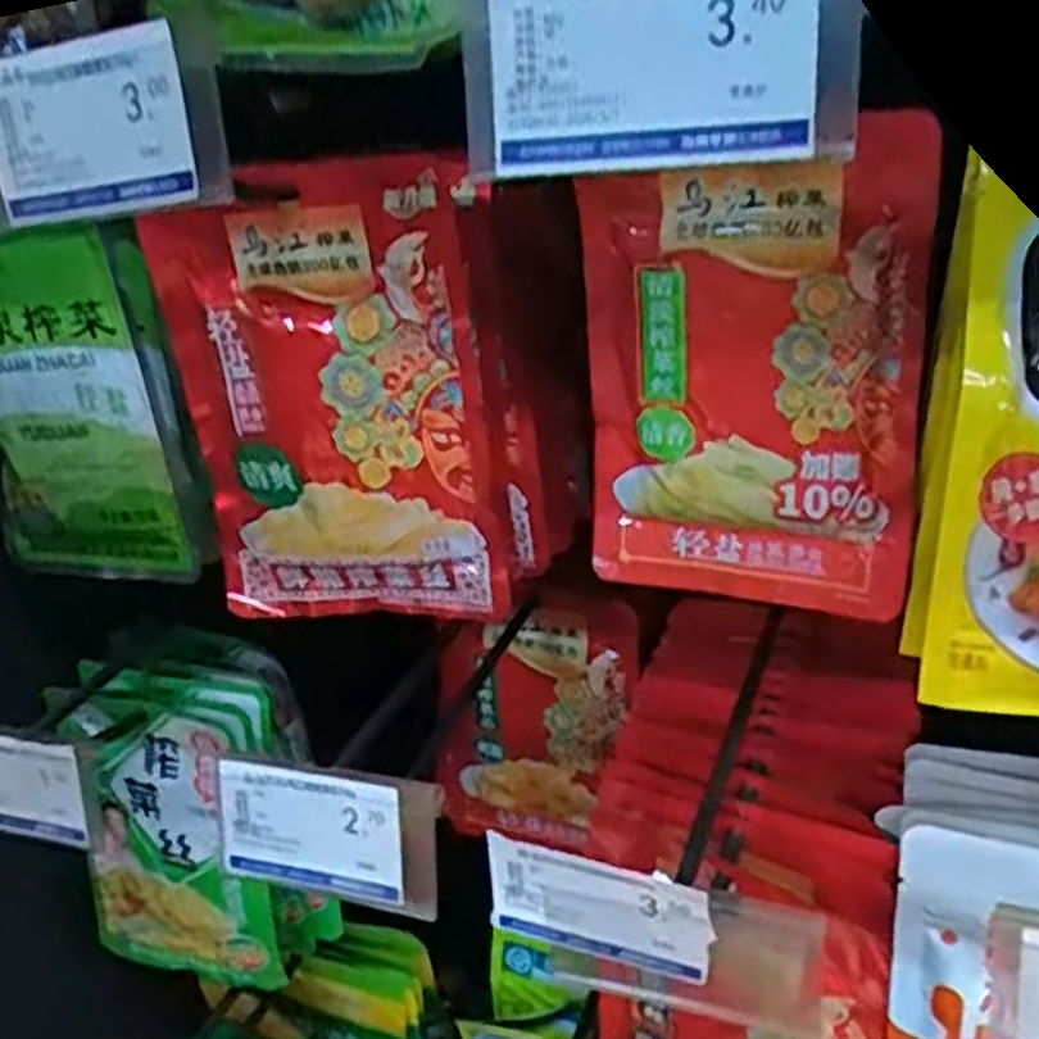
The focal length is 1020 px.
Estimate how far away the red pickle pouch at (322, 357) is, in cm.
35.8
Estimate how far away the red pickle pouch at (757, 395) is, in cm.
34.5
